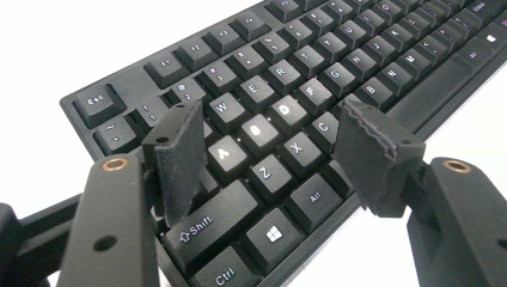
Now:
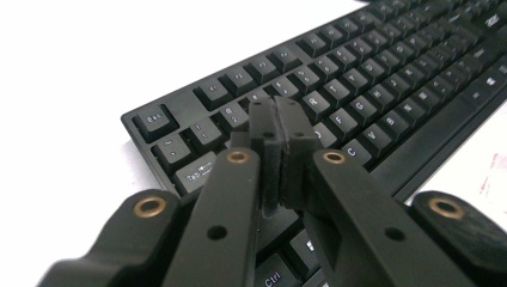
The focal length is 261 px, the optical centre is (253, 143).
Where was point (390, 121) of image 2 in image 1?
[370, 89]
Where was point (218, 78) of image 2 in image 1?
[172, 51]
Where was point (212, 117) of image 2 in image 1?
[163, 96]
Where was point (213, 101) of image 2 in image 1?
[164, 77]
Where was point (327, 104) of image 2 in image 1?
[296, 74]
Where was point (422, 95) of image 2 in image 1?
[409, 58]
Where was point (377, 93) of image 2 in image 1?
[356, 59]
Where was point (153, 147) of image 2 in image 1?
[95, 133]
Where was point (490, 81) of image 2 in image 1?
[491, 38]
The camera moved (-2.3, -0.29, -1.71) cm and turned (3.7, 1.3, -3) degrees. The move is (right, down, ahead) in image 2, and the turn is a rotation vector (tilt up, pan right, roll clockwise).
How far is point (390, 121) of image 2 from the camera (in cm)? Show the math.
Match in image 1: (370, 89)
Lens distortion: small
With the camera's turn undone = (370, 89) rotated by (-3.7, -1.3, 3) degrees = (364, 113)
Shift in x = 364 − 390 = -26 px
Pixels from centre = 364 − 253 = 111 px
Depth = (focal length × move right − pixels from centre × move ahead) / shift = (261 × (-2.3) − 111 × (-1.71)) / (-26) = (-600.3 − (-189.81)) / (-26) = -410.49 / (-26) = 15.8 cm
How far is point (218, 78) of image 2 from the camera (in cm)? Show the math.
Match in image 1: (172, 51)
Lens distortion: small
With the camera's turn undone = (172, 51) rotated by (-3.7, -1.3, 3) degrees = (172, 65)
Shift in x = 172 − 218 = -46 px
Pixels from centre = 172 − 253 = -81 px
Depth = (focal length × move right − pixels from centre × move ahead) / shift = (261 × (-2.3) − (-81) × (-1.71)) / (-46) = (-600.3 − 138.51) / (-46) = -738.81 / (-46) = 16.1 cm
